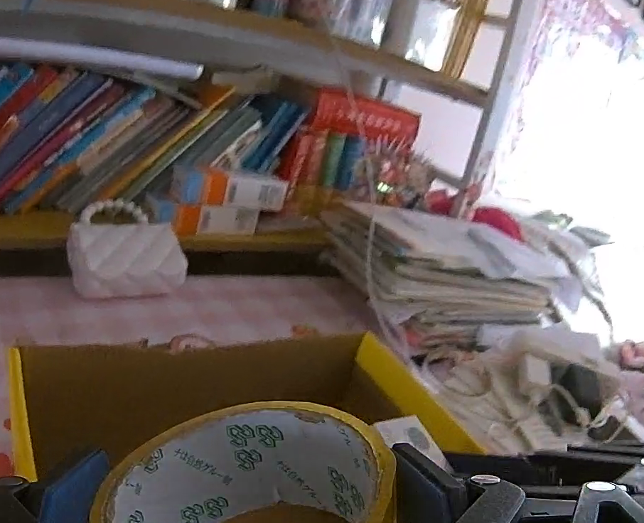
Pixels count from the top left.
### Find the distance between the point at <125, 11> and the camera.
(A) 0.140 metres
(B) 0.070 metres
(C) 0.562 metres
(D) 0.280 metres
(C) 0.562 metres

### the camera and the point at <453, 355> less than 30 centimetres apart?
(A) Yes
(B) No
(B) No

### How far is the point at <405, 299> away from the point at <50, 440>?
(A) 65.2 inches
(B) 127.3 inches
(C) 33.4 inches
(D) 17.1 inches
(D) 17.1 inches

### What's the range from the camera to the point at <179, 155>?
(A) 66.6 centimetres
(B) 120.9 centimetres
(A) 66.6 centimetres

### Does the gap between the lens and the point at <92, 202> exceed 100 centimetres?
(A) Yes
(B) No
(B) No

